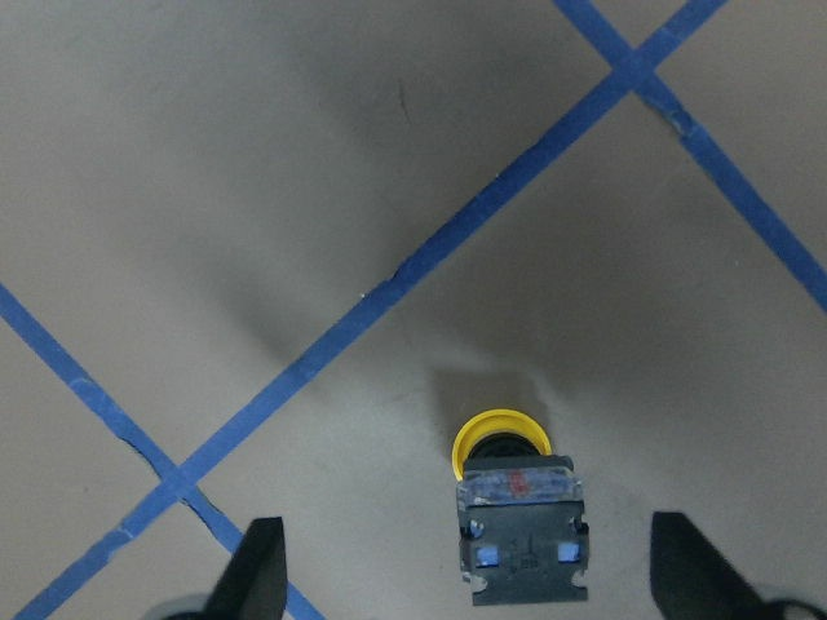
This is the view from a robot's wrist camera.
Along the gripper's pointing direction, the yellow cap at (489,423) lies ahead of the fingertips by 7.6 cm.
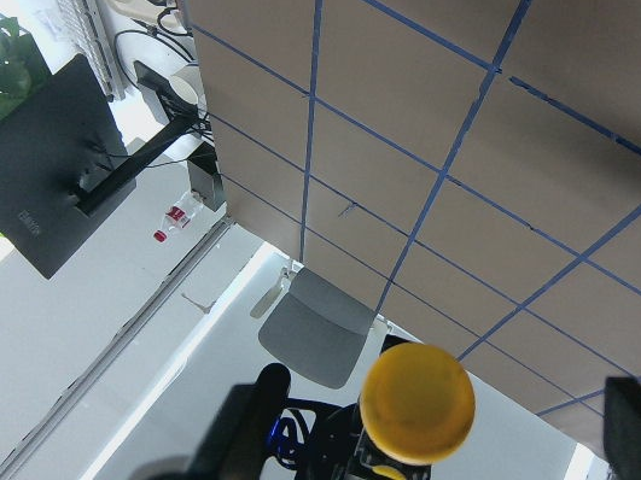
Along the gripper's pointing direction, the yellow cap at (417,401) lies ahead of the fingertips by 5.3 cm.
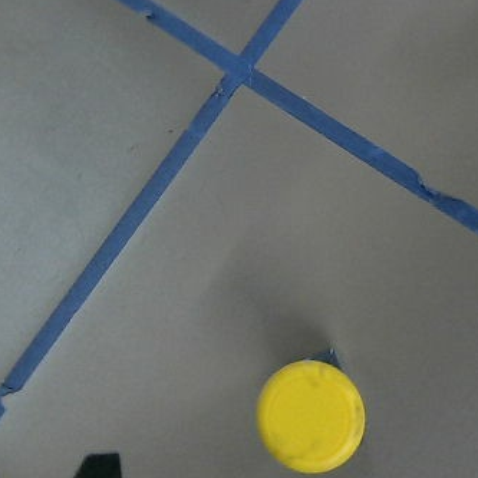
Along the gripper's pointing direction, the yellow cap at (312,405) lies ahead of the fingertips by 7.7 cm.
